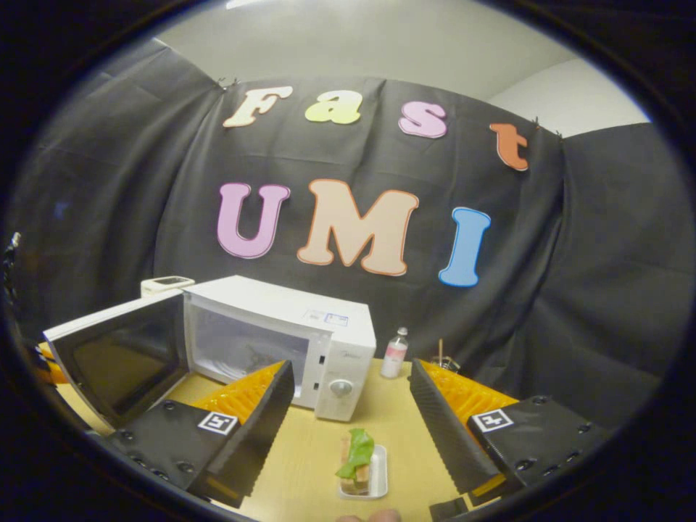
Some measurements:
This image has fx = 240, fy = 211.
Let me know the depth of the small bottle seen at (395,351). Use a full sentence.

Seen from the camera, the small bottle seen at (395,351) lies at a depth of 65.6 centimeters.

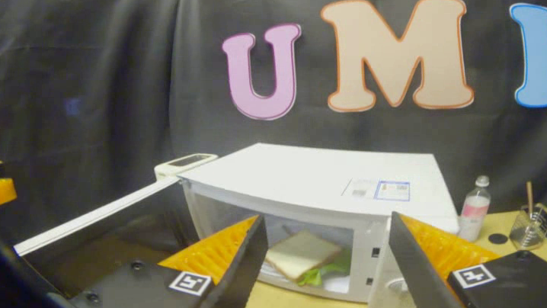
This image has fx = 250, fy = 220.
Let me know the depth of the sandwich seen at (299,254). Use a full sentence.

Seen from the camera, the sandwich seen at (299,254) lies at a depth of 44.3 centimeters.

